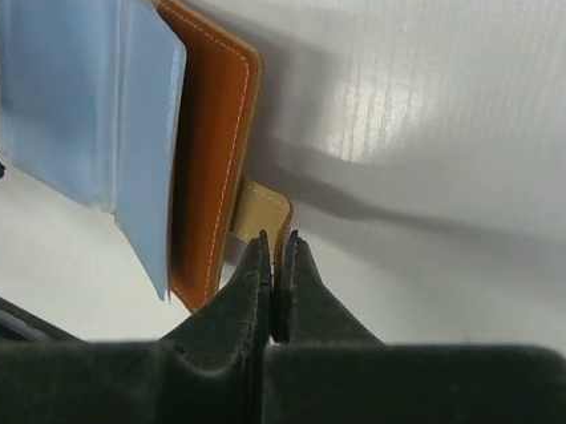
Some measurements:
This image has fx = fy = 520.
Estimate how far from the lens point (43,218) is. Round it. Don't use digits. twenty-seven centimetres
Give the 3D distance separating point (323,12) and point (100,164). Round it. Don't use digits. eleven centimetres
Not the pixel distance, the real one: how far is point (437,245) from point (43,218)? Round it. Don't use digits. twenty centimetres
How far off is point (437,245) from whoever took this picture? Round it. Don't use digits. sixteen centimetres
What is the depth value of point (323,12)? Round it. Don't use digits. fifteen centimetres
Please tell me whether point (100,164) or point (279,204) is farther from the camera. point (100,164)
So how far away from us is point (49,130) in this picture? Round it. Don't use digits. twenty-two centimetres
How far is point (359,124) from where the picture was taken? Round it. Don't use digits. sixteen centimetres
